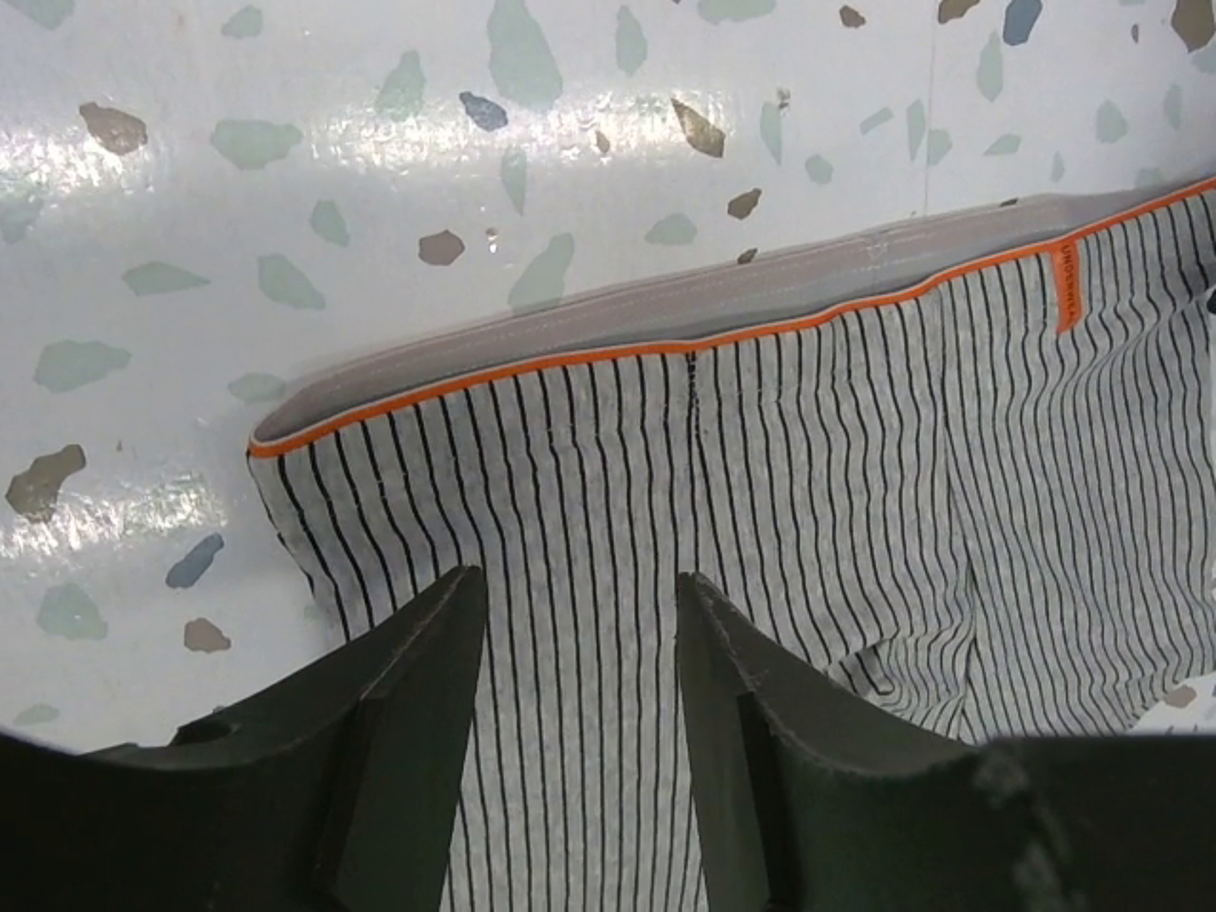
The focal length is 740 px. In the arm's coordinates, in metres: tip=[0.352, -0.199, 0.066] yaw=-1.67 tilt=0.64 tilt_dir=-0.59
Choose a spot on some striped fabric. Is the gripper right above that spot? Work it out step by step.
Striped fabric: at (952, 494)
Where the gripper would land: (519, 500)
Error right in the picture ≈ 0.152 m
Error up in the picture ≈ -0.017 m
Picture right, in the arm's axes = (cos(yaw), sin(yaw)) = (cos(-1.67), sin(-1.67)) = (-0.099, -0.995)
Picture up, in the arm's axes = (-sin(yaw), cos(yaw)) = (0.995, -0.099)
Move = error right × picture right + error up × picture up = 0.152 × (-0.099, -0.995) + (-0.017) × (0.995, -0.099) = (-0.032, -0.150) m
Target = tip + move = (0.352, -0.199) + (-0.032, -0.150) = (0.320, -0.349) m
Distance to move = √((-0.032)² + (-0.150)²) = 0.153 m
Lined up (within 0.02 m)? 0.153 ≥ 0.02, so no
